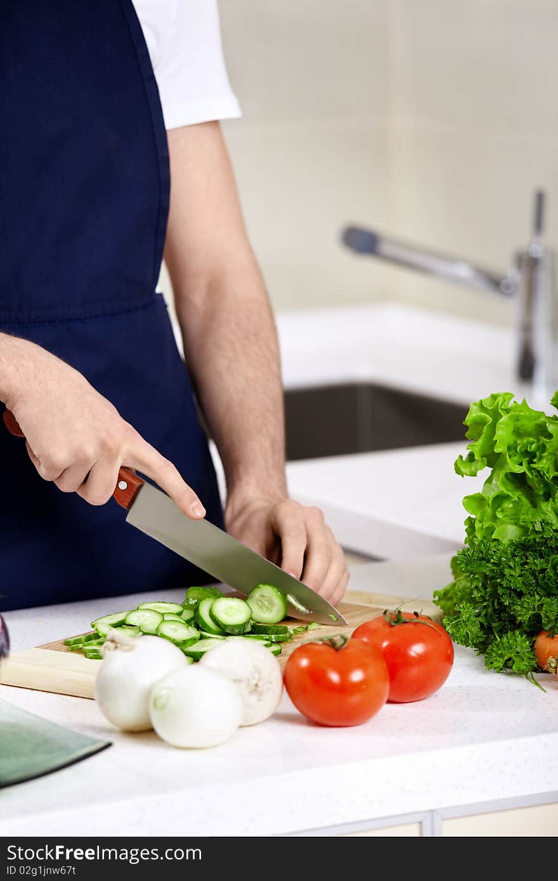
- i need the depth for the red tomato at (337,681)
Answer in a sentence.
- Measured from the camera, the red tomato at (337,681) is 1.32 m away.
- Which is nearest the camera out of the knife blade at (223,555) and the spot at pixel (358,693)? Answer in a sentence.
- Comparing the knife blade at (223,555) with the spot at pixel (358,693), the nearer to the camera is the spot at pixel (358,693).
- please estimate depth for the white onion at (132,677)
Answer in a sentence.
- The white onion at (132,677) is at a depth of 1.30 m.
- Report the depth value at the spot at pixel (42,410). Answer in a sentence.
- From where the picture was taken, the spot at pixel (42,410) is about 1.44 m away.
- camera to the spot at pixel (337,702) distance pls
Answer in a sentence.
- The depth of the spot at pixel (337,702) is 1.32 m.
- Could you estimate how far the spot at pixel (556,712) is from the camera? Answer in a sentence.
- The picture puts the spot at pixel (556,712) at a depth of 1.37 m.
